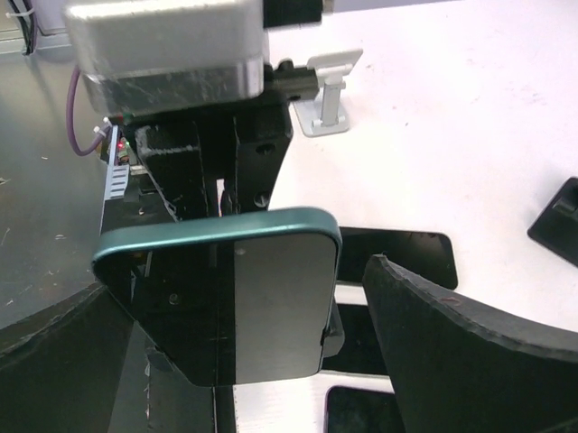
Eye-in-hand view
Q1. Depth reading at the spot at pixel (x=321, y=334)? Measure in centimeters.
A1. approx. 17.3 cm

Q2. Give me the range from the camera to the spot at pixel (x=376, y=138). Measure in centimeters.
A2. approx. 55.1 cm

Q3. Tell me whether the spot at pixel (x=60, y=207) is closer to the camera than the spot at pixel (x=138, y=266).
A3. no

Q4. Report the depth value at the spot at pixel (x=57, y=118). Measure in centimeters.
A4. approx. 56.4 cm

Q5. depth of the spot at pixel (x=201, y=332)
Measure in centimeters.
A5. approx. 15.1 cm

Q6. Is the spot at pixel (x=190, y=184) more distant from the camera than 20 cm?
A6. no

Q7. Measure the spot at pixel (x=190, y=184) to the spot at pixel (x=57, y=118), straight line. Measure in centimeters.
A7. approx. 53.6 cm

